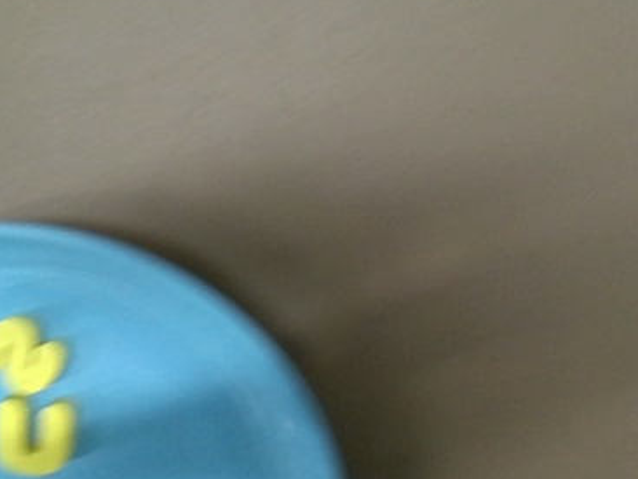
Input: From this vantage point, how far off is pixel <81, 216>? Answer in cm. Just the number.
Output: 20.0
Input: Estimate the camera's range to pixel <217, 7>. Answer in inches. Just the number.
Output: 7.7
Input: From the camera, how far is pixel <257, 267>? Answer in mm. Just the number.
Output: 208
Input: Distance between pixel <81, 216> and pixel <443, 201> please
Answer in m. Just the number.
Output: 0.111
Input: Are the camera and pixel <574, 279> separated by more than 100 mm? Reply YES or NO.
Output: YES
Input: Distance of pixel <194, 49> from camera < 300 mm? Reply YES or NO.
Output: YES
